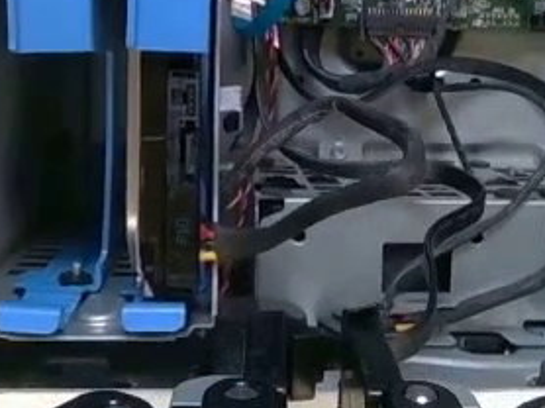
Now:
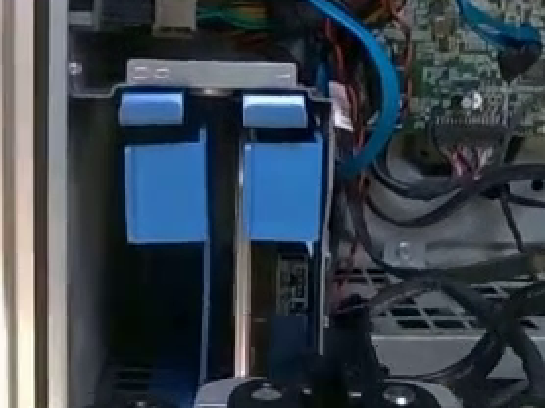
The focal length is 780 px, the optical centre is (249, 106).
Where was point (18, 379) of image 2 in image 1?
out of view
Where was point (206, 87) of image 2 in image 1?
out of view
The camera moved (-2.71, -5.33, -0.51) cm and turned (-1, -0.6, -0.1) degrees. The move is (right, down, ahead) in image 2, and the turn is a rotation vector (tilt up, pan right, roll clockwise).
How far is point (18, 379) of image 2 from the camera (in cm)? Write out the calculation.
Same point in image 1: out of view, so can't triangulate
Depth ~ 35.8 cm
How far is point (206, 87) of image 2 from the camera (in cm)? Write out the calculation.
Same point in image 1: out of view, so can't triangulate
Depth ~ 20.4 cm
